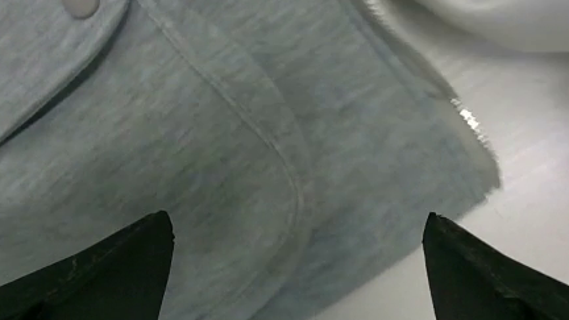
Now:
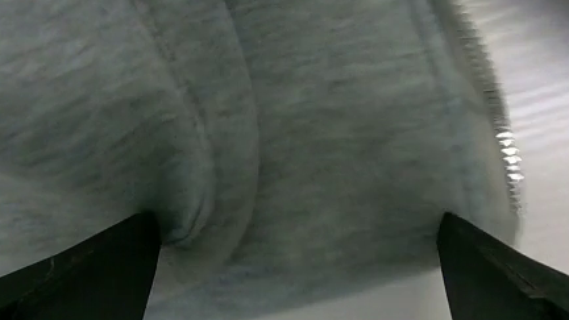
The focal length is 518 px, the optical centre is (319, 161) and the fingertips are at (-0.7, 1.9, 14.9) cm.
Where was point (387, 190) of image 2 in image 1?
[400, 170]
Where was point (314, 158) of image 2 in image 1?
[346, 165]
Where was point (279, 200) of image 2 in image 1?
[331, 202]
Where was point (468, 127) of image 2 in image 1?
[435, 110]
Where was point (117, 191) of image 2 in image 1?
[223, 222]
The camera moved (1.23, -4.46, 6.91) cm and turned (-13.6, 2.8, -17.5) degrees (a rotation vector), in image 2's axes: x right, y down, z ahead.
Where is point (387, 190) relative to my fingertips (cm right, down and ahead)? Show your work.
Match in image 1: (400, 170)
Lens distortion: small
With the camera's turn undone = (400, 170) rotated by (13.6, -2.8, 17.5) degrees = (388, 68)
Disparity in y = 68 − 190 = -122 px
Pixels from centre = 68 − 161 = -93 px
Depth = (focal length × move down − pixels from centre × move ahead) / disparity = (518 × (-4.46) − (-93) × 6.91) / (-122) = (-2310.28 − (-642.63)) / (-122) = -1667.65 / (-122) = 13.7 cm
Right of the camera = (x − centre x) × depth / focal length = (387 − 319) × 13.7 / 518 = 1.8 cm
Down from the camera = (y − centre y) × depth / focal length = (190 − 161) × 13.7 / 518 = 0.8 cm
Offset = (right, down, depth) − fingertips = (1.8, 0.8, 13.7) − (-0.7, 1.9, 14.9) = (2.5, -1.1, -1.2) cm
Is that point where the fingertips would close? maybe
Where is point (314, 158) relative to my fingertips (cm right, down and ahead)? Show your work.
Match in image 1: (346, 165)
Lens distortion: small
With the camera's turn undone = (346, 165) rotated by (13.6, -2.8, 17.5) degrees = (338, 46)
Disparity in y = 46 − 158 = -112 px
Pixels from centre = 46 − 161 = -115 px
Depth = (focal length × move down − pixels from centre × move ahead) / disparity = (518 × (-4.46) − (-115) × 6.91) / (-112) = (-2310.28 − (-794.65)) / (-112) = -1515.63 / (-112) = 13.5 cm
Right of the camera = (x − centre x) × depth / focal length = (314 − 319) × 13.5 / 518 = -0.1 cm
Down from the camera = (y − centre y) × depth / focal length = (158 − 161) × 13.5 / 518 = -0.1 cm
Offset = (right, down, depth) − fingertips = (-0.1, -0.1, 13.5) − (-0.7, 1.9, 14.9) = (0.6, -2.0, -1.4) cm
Is that point where the fingertips would close? no
